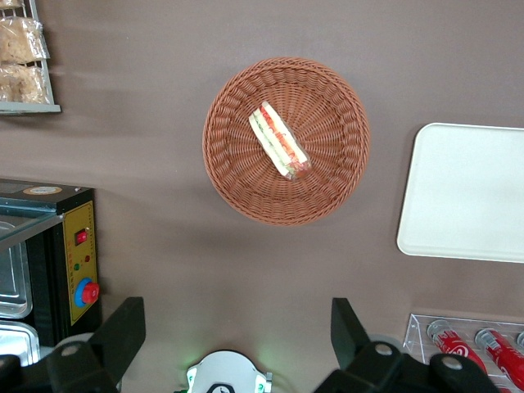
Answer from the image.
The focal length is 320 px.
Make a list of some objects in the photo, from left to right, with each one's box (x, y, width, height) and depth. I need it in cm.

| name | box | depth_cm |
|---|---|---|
| packaged bread | [0, 16, 48, 48] | 55.4 |
| packaged bread | [0, 65, 50, 39] | 56.4 |
| black and yellow oven | [0, 179, 102, 174] | 56.0 |
| brown wicker basket | [203, 57, 166, 169] | 57.8 |
| packaged bread | [249, 102, 62, 78] | 52.2 |
| white tray | [397, 124, 127, 139] | 62.2 |
| clear plastic bin | [403, 314, 121, 79] | 70.4 |
| red soda can | [427, 319, 60, 54] | 66.6 |
| red soda can | [475, 328, 49, 62] | 60.2 |

